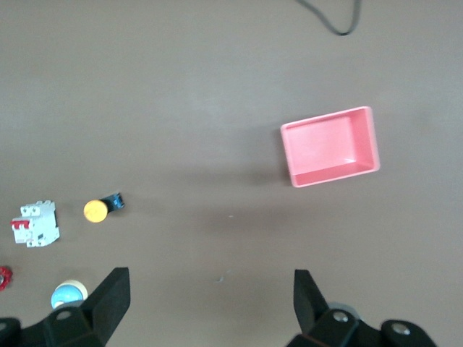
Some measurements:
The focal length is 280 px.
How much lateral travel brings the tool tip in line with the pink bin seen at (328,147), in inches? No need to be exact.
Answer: Right by 8 inches.
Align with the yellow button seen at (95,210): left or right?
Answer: Left.
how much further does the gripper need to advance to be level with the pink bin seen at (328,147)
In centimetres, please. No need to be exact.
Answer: About 37 centimetres.
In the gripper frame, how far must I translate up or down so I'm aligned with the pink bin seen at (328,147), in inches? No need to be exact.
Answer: Up by 3 inches.
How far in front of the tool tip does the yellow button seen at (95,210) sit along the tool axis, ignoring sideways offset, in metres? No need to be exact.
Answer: About 0.31 metres.
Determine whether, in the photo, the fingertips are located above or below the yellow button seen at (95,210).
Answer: Below.
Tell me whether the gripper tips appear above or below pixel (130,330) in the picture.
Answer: Above.
